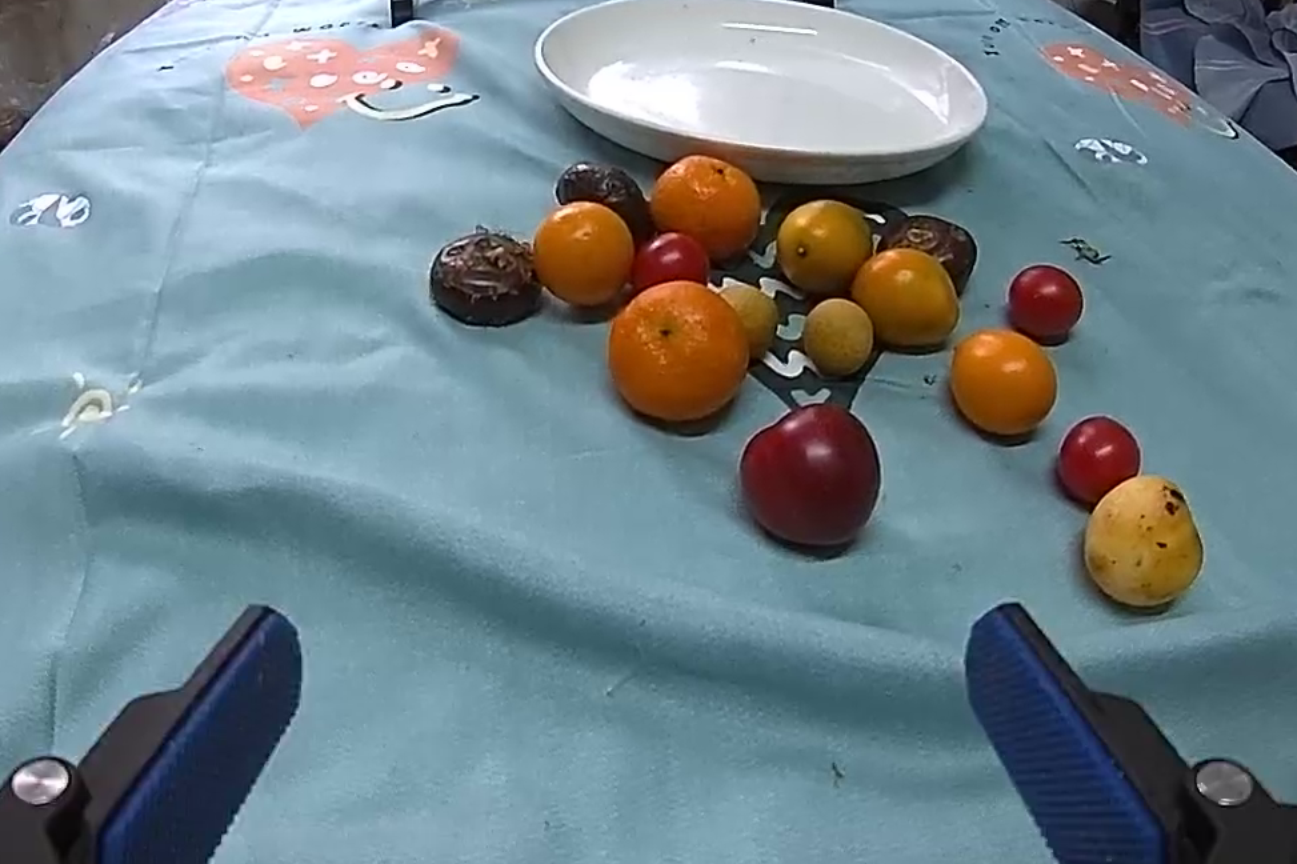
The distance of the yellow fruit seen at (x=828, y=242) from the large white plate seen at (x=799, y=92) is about twenty-one centimetres.
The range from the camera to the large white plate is forty-seven centimetres.
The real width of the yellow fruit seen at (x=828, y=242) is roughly three centimetres.
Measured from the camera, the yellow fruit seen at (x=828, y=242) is thirty centimetres away.
